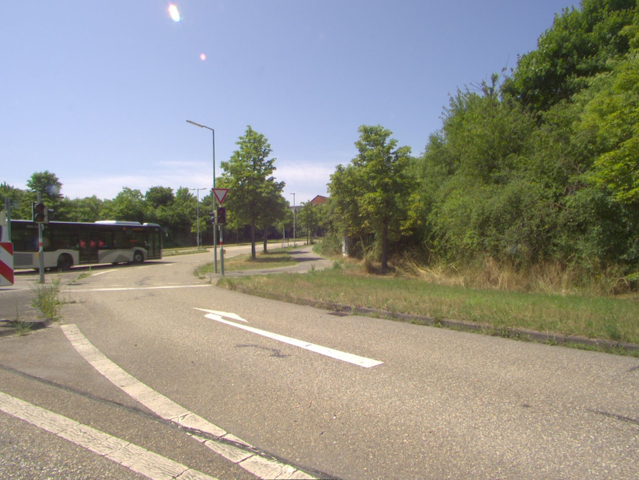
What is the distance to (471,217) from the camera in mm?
16058

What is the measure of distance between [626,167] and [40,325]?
44.1 feet

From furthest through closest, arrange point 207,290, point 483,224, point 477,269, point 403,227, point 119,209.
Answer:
point 119,209 → point 403,227 → point 483,224 → point 477,269 → point 207,290

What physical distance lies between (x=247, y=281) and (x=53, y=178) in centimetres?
5172

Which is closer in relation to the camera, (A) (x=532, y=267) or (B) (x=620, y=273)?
(B) (x=620, y=273)

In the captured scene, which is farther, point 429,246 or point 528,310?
point 429,246

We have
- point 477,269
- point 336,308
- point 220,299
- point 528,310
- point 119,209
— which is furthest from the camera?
point 119,209

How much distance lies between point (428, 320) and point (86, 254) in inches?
947

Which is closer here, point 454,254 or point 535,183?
point 535,183

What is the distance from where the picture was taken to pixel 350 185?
59.2 ft

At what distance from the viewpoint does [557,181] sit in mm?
14478

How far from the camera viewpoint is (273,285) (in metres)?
13.2

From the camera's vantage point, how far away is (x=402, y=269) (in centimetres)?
1609

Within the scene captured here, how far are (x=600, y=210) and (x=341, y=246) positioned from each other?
18032 millimetres

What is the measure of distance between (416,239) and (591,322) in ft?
36.1

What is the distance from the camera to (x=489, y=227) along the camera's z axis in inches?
581

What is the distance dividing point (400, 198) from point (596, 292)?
25.1 feet

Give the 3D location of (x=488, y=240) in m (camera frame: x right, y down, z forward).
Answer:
(5.87, 0.01, 14.07)

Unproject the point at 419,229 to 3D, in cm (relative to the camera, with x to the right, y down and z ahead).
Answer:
(431, -42, 1733)

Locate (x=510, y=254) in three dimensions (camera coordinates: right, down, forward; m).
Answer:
(6.46, 0.47, 13.77)

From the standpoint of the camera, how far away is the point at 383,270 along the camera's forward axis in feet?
59.4

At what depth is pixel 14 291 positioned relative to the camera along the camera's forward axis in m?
11.4

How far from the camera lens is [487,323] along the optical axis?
7.00m
